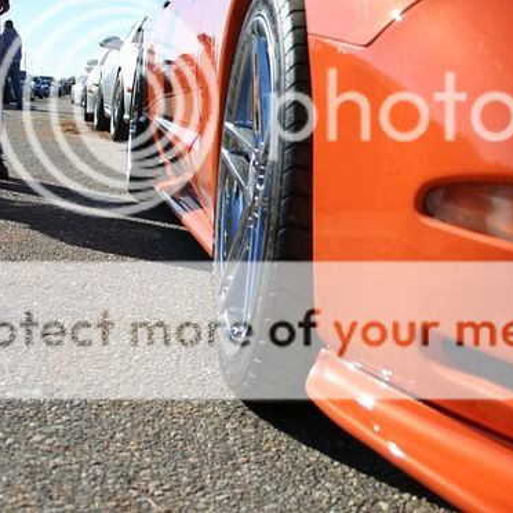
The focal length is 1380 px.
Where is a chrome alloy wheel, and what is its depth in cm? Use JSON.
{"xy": [246, 181], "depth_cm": 219.5}
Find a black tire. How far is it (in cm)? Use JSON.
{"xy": [264, 200], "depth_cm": 198.0}
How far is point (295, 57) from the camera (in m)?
2.002
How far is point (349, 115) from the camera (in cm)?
184.2
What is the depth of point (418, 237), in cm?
169.6
